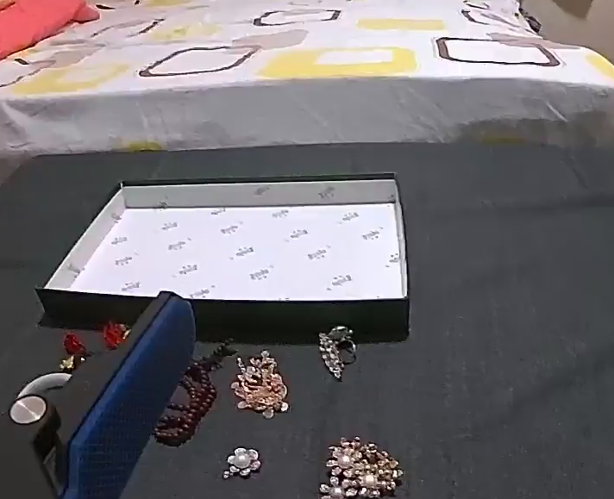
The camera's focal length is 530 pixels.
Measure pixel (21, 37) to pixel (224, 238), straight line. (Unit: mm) That's roughly 1340 millimetres.
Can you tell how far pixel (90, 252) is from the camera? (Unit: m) Looks like 0.531 metres.
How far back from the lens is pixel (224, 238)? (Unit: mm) Approximately 543 millimetres.
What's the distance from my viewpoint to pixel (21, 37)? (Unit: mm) I'd say 1397 millimetres.
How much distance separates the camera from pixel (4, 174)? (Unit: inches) Around 36.0 inches.
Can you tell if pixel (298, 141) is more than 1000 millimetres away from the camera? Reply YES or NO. NO.
